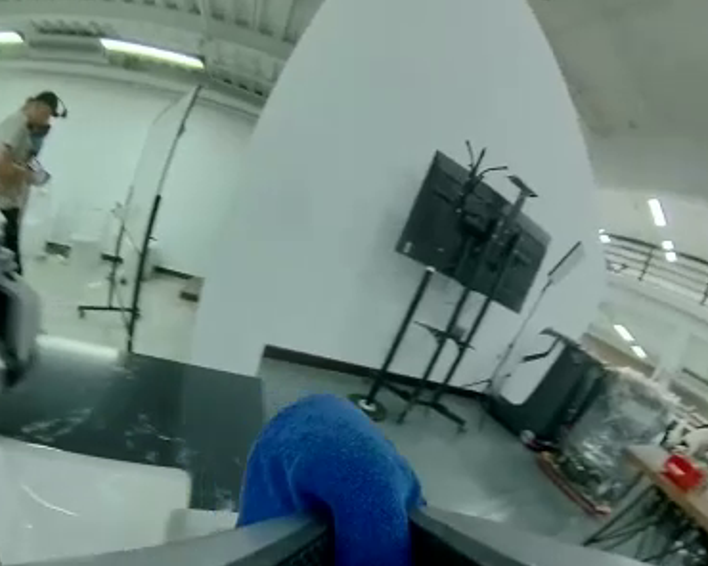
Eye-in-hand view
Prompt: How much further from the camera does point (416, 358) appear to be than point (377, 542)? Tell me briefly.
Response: Roughly 2.26 meters farther from the camera.

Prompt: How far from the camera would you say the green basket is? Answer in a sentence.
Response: This photo doesn't show any green basket.

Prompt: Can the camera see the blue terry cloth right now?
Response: Yes

